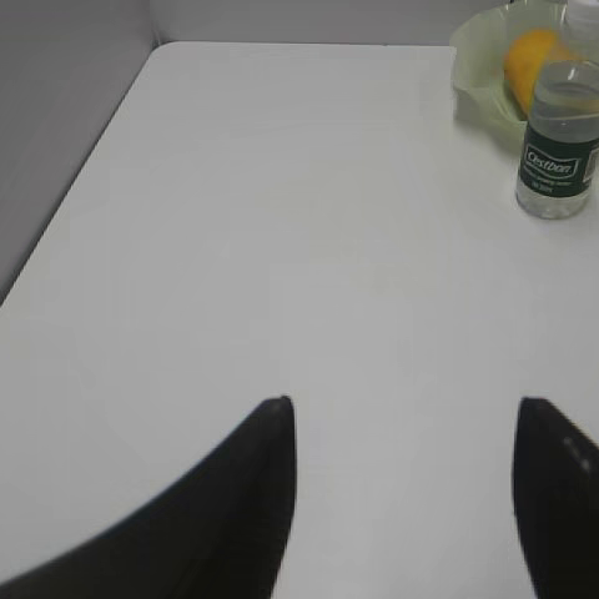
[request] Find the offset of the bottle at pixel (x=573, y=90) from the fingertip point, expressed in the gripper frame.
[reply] Right by 0.12 meters, up by 0.04 meters, forward by 0.34 meters
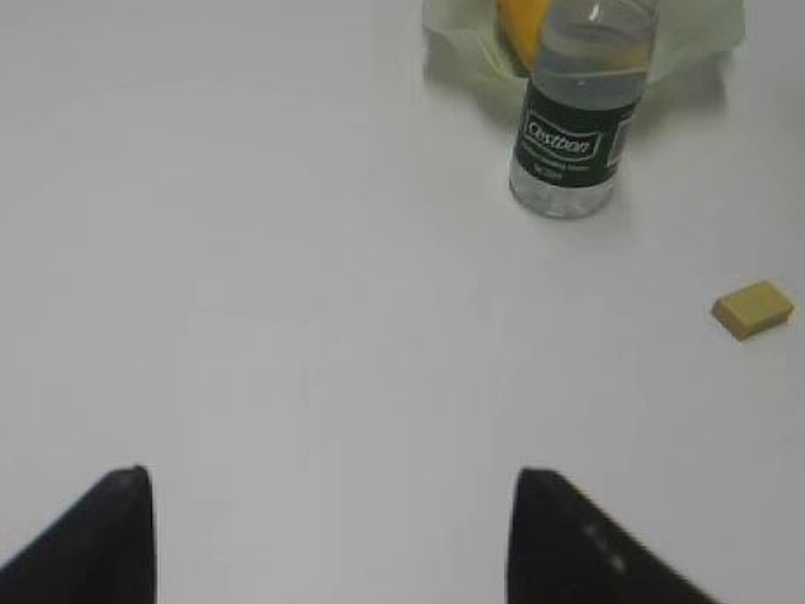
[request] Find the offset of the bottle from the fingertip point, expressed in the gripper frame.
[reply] Right by 0.13 meters, up by 0.02 meters, forward by 0.34 meters
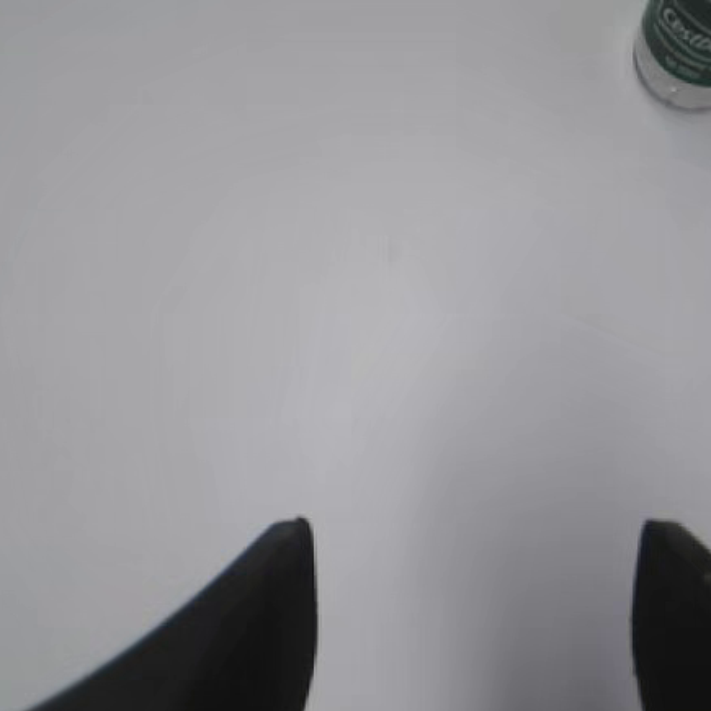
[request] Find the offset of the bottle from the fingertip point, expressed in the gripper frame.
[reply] Right by 0.09 meters, up by 0.07 meters, forward by 0.25 meters
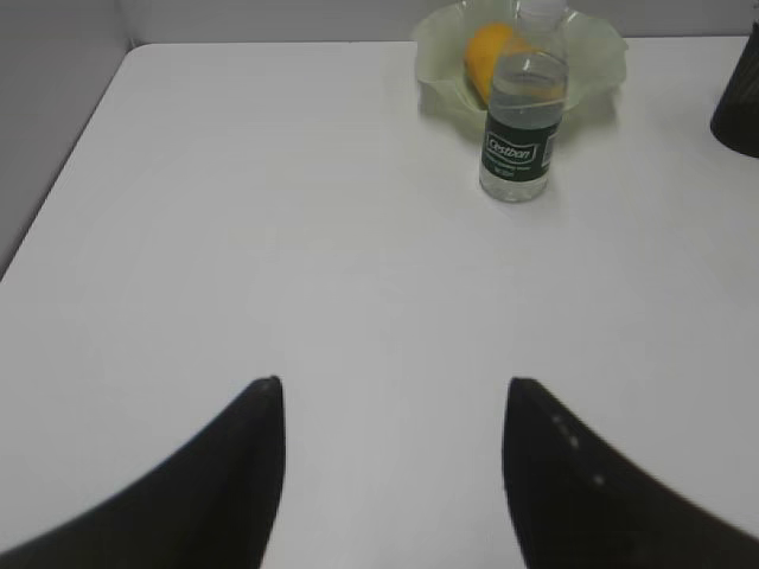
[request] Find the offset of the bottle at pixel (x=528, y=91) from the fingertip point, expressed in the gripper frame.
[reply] Right by 0.10 meters, up by 0.04 meters, forward by 0.35 meters
